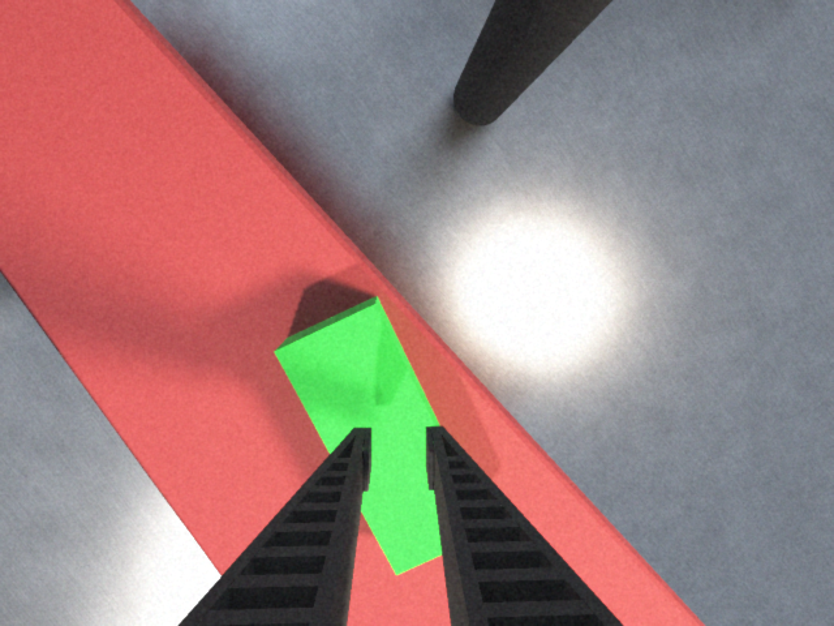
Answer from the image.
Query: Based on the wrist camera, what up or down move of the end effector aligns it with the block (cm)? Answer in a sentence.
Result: Jog 1.0 centimeters up.
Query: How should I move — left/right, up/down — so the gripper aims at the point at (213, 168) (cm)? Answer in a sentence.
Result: Move the gripper 6.4 centimeters to the left and 8.9 centimeters up.
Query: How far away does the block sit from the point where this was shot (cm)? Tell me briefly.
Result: 15.8 centimeters or so.
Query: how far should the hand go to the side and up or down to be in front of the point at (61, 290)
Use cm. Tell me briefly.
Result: Roughly 12.1 centimeters to the left and 4.6 centimeters up.
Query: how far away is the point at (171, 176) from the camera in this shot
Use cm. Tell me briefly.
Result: Roughly 15.9 centimeters.
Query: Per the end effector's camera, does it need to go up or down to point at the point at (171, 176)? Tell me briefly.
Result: Looks like up.
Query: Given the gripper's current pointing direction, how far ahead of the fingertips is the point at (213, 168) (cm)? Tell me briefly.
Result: Around 3.2 centimeters to go.
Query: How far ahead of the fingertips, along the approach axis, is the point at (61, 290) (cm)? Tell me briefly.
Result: The point at (61, 290): 3.1 centimeters.
